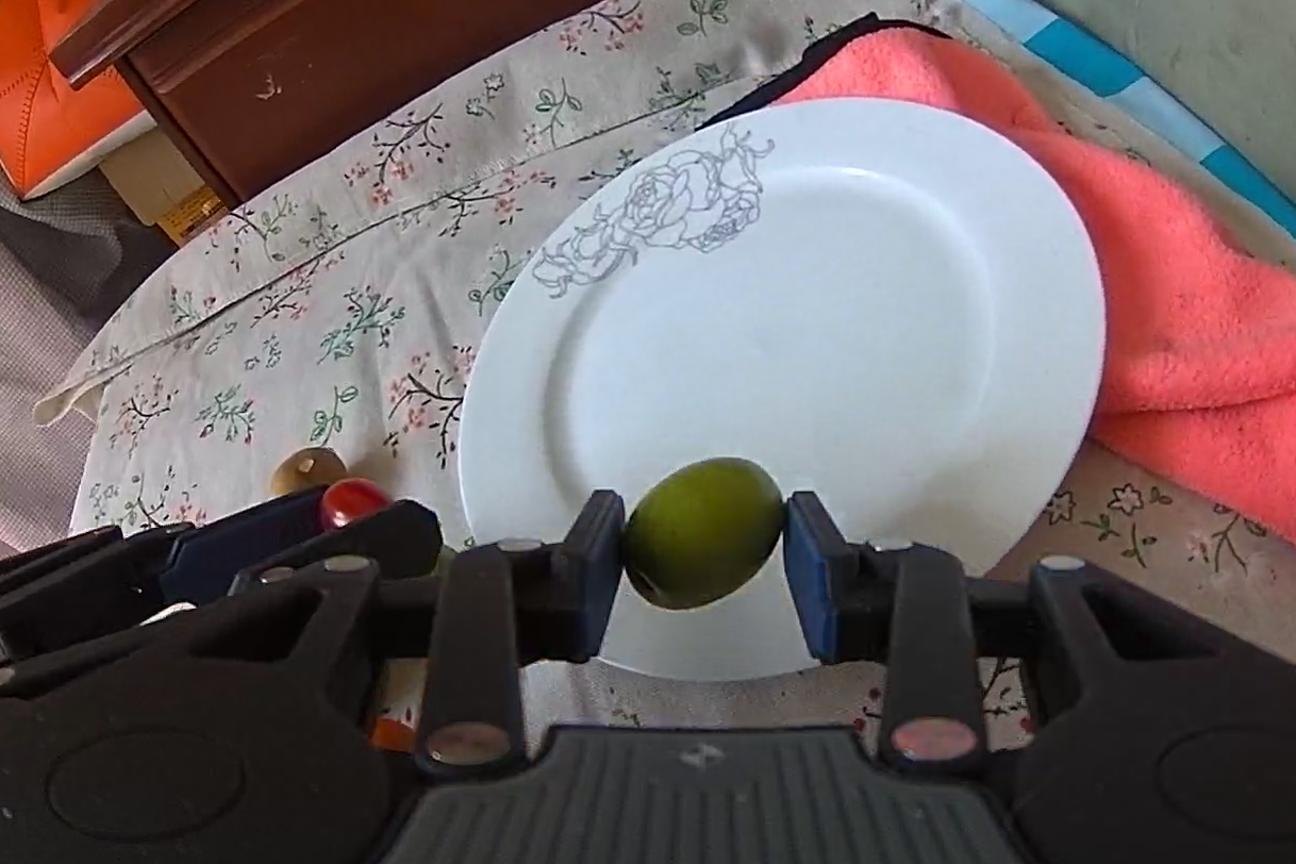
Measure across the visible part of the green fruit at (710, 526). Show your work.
Physical size ≈ 3.0 cm
Opposite edges: (632, 582), (772, 482)
Size in the image = √((772 - 632)² + (582 - 482)²) = 172 px
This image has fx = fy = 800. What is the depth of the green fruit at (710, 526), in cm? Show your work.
Depth = focal length × physical size / size in the image = 800 × 3.0 / 172 = 14.0 cm
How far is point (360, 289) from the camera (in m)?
0.347
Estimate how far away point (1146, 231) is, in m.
0.207
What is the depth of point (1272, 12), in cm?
20.1
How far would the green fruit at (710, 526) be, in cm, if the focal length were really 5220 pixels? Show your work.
Depth = focal length × physical size / size in the image = 5220 × 3.0 / 172 = 91.0 cm
